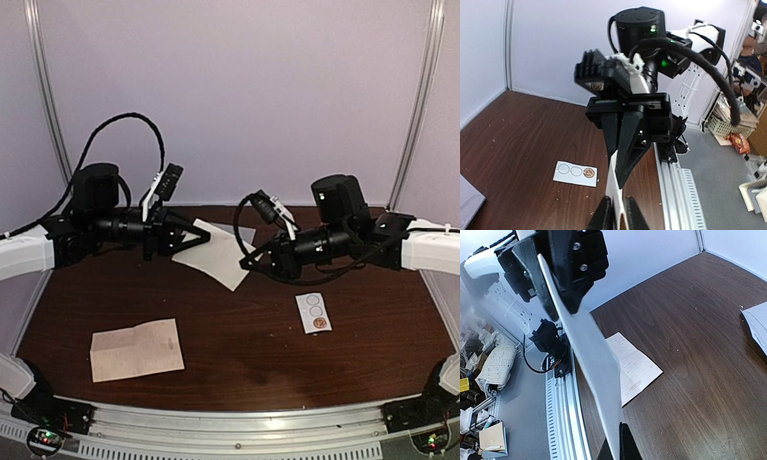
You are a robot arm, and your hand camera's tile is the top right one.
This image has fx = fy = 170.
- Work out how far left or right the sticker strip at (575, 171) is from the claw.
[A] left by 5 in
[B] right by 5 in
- A
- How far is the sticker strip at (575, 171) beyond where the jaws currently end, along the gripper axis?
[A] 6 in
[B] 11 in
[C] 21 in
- B
